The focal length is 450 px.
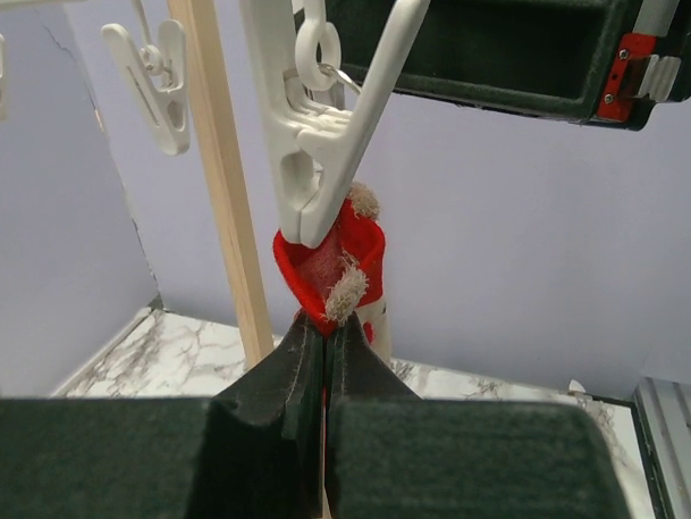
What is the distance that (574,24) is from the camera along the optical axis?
103mm

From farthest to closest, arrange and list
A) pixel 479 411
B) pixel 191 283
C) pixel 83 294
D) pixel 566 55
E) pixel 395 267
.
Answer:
pixel 191 283 > pixel 83 294 > pixel 395 267 > pixel 566 55 > pixel 479 411

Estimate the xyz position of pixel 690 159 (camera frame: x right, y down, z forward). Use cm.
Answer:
(32.7, -9.5, 41.4)

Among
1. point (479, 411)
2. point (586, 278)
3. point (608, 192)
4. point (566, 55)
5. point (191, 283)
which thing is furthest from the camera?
point (191, 283)

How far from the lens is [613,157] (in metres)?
0.436

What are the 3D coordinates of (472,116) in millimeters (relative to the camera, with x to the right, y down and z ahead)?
(132, -148, 459)

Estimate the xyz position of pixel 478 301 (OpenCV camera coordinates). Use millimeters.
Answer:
(173, 55, 578)

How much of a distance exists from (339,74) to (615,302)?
52.8 cm

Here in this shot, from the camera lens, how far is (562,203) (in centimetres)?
47.6

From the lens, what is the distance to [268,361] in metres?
0.096

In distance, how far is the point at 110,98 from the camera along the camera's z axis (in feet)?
1.959

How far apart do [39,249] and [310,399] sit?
610 mm

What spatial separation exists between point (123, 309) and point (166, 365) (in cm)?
14.7

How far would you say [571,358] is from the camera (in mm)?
579

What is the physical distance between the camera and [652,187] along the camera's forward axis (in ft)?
1.438

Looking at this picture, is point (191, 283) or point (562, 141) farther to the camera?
point (191, 283)

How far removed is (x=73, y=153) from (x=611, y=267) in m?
0.686

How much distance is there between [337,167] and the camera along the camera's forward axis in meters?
0.092

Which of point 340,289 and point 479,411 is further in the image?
point 340,289

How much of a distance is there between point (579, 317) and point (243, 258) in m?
0.451

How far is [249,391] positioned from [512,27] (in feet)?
0.340

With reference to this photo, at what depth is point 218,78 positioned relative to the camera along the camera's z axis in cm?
22.1

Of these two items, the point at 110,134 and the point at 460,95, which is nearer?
the point at 460,95
